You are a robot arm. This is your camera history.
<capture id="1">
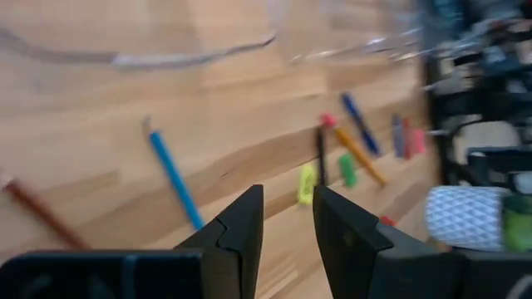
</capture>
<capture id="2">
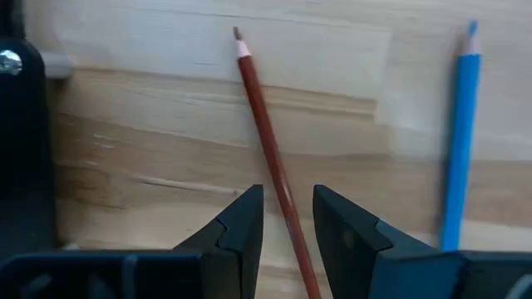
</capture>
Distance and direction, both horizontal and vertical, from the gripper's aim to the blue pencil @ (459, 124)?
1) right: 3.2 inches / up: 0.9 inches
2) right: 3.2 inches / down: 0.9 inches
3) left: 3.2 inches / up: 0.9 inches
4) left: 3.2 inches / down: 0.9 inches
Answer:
1
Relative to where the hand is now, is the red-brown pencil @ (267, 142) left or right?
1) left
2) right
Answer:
1
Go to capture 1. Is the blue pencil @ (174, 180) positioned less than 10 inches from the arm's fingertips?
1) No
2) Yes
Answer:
2
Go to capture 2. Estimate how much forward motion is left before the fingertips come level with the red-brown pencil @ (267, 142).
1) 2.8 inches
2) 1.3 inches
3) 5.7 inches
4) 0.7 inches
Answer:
2
